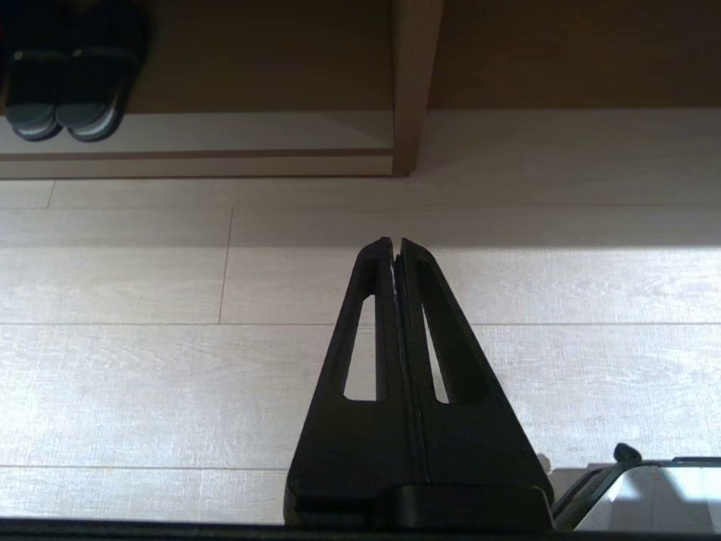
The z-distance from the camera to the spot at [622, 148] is 82.1 cm.
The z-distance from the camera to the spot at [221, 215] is 78.7 cm.
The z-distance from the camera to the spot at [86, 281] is 74.5 cm.
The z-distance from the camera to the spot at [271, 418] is 66.5 cm.
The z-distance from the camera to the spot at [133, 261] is 75.7 cm.
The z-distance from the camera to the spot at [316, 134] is 75.1 cm.
